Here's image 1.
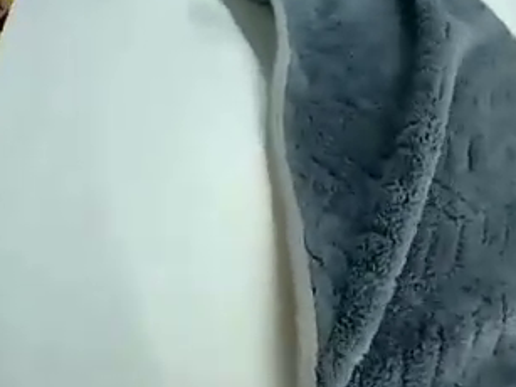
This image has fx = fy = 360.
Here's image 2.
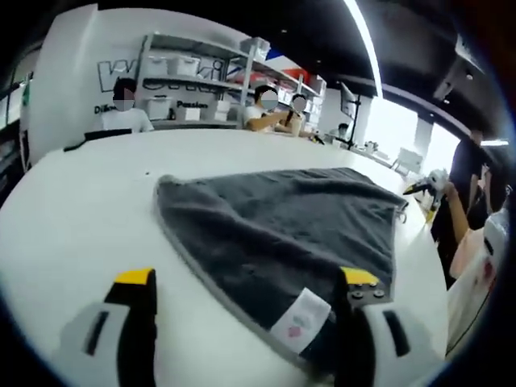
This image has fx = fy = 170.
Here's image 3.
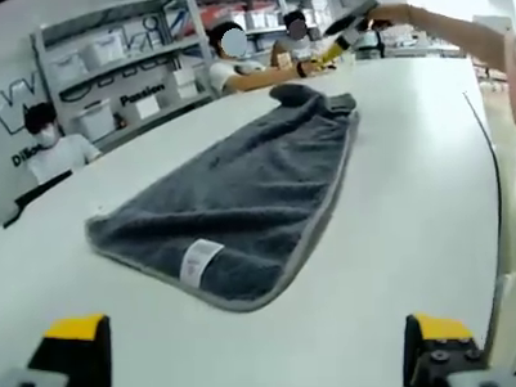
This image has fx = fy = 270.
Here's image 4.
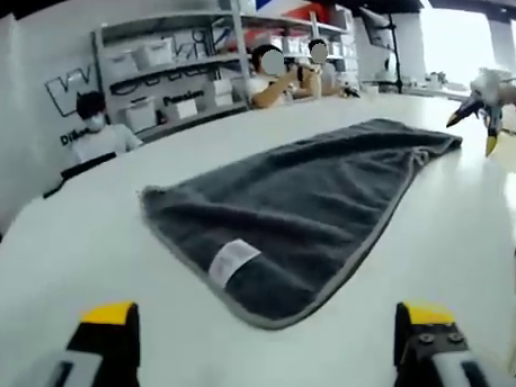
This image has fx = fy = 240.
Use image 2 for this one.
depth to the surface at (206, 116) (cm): 251
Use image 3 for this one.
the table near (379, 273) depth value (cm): 20
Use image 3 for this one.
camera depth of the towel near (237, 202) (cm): 33
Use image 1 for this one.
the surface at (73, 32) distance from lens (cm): 23
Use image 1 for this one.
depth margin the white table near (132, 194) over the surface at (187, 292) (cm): 2
